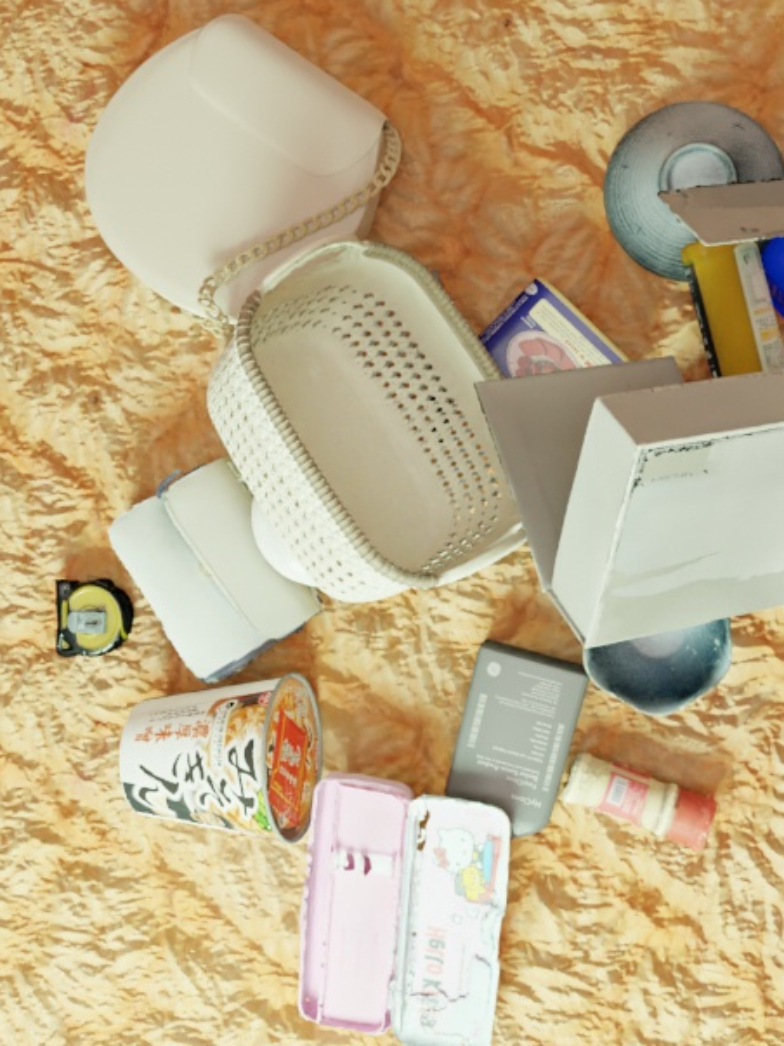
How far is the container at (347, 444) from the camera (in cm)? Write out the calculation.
Opposite edges: (300, 254), (437, 587)
Physical size across the line of sight ≈ 25.3 cm
Apparent size = sqrt((437 - 300)^2 + (587 - 254)^2) = 360 px
Focal length ≈ 1590 px
Depth = focal length * physical size / apparent size = 1590 * 25.3 / 360 = 111.7 cm
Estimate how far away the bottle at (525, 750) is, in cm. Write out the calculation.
Opposite edges: (558, 659), (514, 835)
Physical size across the line of sight ≈ 13.5 cm
Apparent size = sqrt((558 - 514)^2 + (835 - 659)^2) = 181 px
Depth = focal length * physical size / apparent size = 1590 * 13.5 / 181 = 118.6 cm
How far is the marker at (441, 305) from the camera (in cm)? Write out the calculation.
Opposite edges: (430, 270), (451, 425)
Physical size across the line of sight ≈ 11.9 cm
Apparent size = sqrt((451 - 430)^2 + (425 - 270)^2) = 156 px
Depth = focal length * physical size / apparent size = 1590 * 11.9 / 156 = 121.3 cm
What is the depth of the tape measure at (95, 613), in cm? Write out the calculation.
Opposite edges: (56, 617), (134, 617)
Physical size across the line of sight ≈ 6.1 cm
Apparent size = 134 - 56 = 78 px
Depth = focal length * physical size / apparent size = 1590 * 6.1 / 78 = 124.3 cm
